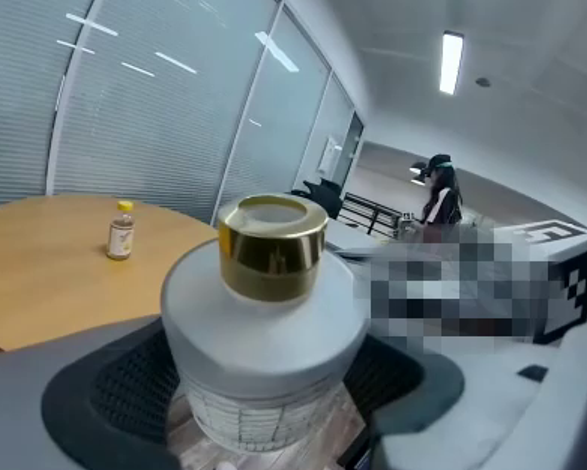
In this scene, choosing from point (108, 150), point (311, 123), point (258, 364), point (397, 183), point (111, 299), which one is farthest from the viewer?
point (397, 183)

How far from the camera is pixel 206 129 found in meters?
1.271

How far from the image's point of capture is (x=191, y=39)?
88.1 cm

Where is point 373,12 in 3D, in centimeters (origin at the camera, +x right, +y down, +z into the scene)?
(112.2, -273.3, 204.0)

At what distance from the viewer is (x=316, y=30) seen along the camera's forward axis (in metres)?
1.663

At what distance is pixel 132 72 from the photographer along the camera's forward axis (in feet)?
2.433

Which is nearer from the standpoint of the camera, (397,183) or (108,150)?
(108,150)

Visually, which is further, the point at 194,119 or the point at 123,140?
the point at 194,119

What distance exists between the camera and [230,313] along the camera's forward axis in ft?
0.186

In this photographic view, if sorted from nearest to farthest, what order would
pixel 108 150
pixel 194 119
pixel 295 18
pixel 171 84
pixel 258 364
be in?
1. pixel 258 364
2. pixel 108 150
3. pixel 171 84
4. pixel 194 119
5. pixel 295 18

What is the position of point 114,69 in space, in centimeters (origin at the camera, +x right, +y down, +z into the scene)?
(-79.1, -73.4, 66.4)

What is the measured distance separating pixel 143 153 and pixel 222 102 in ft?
2.052

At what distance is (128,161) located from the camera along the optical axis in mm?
944

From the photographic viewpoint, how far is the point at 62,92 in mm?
523

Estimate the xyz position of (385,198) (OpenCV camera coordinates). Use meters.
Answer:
(1.929, -0.721, 4.630)

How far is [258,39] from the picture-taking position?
123.6cm

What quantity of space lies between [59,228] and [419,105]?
4.809 m

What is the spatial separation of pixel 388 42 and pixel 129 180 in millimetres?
3751

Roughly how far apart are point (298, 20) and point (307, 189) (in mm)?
1878

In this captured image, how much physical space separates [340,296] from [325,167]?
3173 mm

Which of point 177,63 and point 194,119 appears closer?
point 177,63

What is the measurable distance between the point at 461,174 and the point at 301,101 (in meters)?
3.292

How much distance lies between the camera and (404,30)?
2.187m
